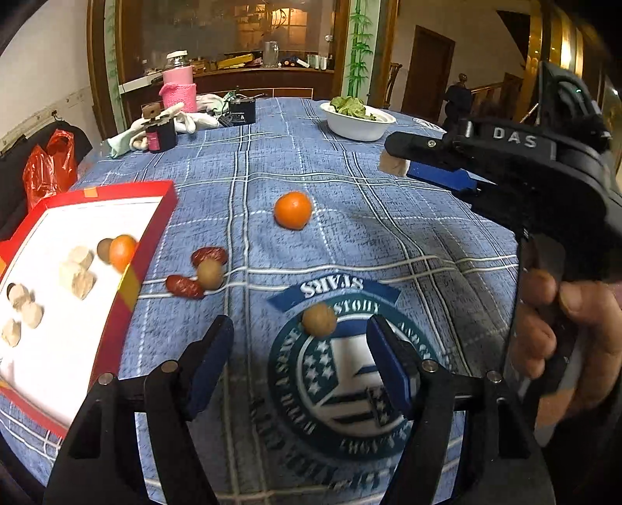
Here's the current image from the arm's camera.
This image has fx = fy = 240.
Which wording, closer to or farther from, turns 'the orange fruit located at [122, 253] is ___ the lens than the pink jar located at [179, 87]' into a correct statement? Format: JSON
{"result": "closer to"}

Starting a slow upward pan at the bottom of the picture, which would a viewer see before the other: the pink jar located at [179, 87] or the orange fruit located at [122, 253]? Format: JSON
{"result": "the orange fruit"}

Moving at the same steady speed straight from the camera, which could the gripper reach first, the pink jar located at [179, 87] or the small brown fruit located at [319, 319]? Format: JSON
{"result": "the small brown fruit"}

If a robot misplaced the small brown fruit located at [319, 319] onto the pink jar located at [179, 87]'s location, which direction in the image fixes it, left or right? Format: JSON
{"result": "right"}

With 12 o'clock as straight ahead, which is closer to the direction of the orange fruit located at [122, 253] for a viewer in front of the camera looking back at it: 3 o'clock or 9 o'clock? Format: JSON
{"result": "3 o'clock"}

Which side edge of the image, left or right, would the orange fruit located at [122, 253] reach first if pushed sideways along the shortest route out? Format: JSON
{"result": "left"}

